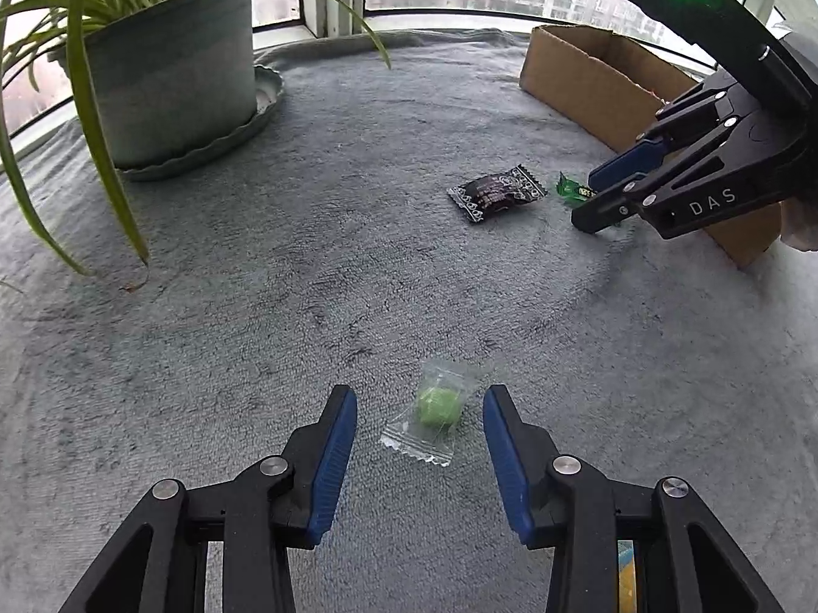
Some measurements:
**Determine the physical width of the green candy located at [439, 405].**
0.016 metres

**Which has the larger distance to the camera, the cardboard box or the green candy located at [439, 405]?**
The cardboard box

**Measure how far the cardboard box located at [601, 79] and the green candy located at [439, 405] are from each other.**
0.254 metres

